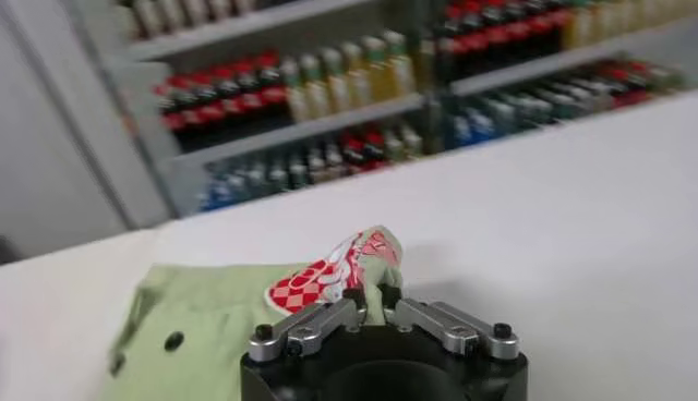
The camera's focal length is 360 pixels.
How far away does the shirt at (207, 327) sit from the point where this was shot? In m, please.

0.332 meters

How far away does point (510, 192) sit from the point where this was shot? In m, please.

0.428 meters

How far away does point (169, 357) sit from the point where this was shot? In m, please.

0.324 meters

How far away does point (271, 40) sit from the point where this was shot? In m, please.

1.420 meters

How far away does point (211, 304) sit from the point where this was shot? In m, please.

0.370 meters

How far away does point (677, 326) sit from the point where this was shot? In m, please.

0.249 meters

